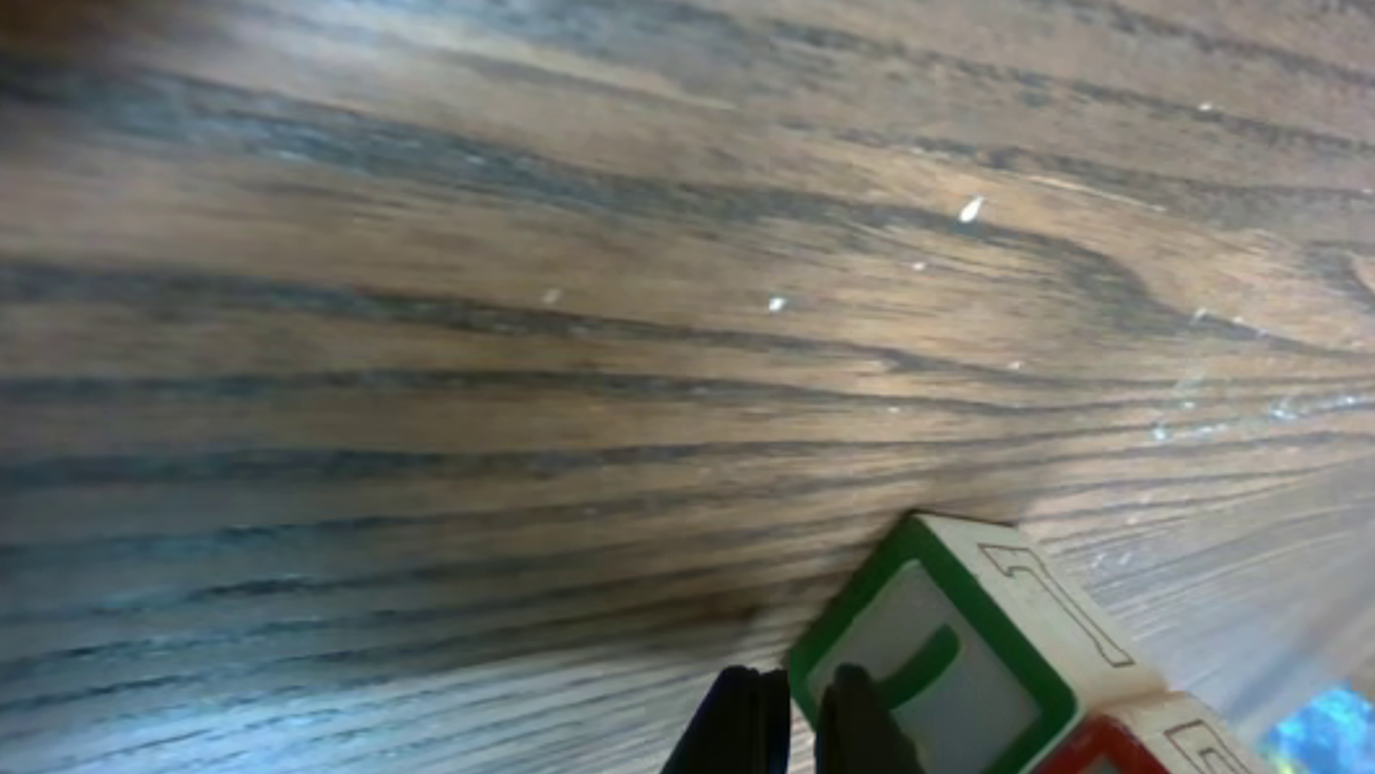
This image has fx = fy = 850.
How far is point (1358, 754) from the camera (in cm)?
86.6
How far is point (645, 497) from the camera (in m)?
0.07
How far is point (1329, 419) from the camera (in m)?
0.18
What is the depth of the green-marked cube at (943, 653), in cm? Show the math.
True size ≈ 2.9 cm
Opposite edges: (859, 573), (1047, 752)
Size in the image = √((1047 − 859)² + (752 − 573)²) = 260 px
Distance from the camera = focal length × true size ÷ size in the image = 850 × 2.9 ÷ 260 = 9.5 cm
